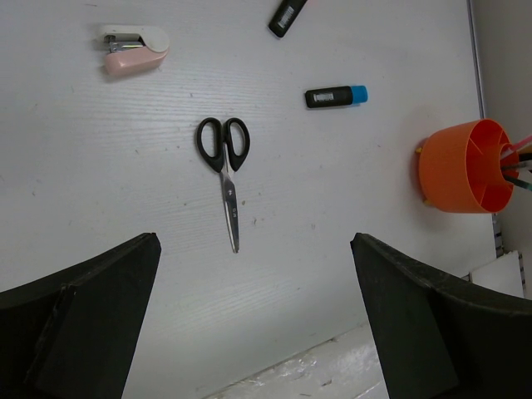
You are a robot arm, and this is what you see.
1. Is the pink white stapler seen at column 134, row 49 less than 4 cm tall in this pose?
yes
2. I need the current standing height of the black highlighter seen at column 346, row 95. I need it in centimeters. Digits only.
1.7
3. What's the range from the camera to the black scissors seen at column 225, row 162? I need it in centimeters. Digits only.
37.6
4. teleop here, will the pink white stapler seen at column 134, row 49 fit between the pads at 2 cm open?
no
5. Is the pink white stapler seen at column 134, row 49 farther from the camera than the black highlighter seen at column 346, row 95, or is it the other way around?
black highlighter
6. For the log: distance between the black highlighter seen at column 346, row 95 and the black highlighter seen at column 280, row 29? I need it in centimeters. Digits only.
12.5
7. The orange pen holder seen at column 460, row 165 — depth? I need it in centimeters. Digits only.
46.9
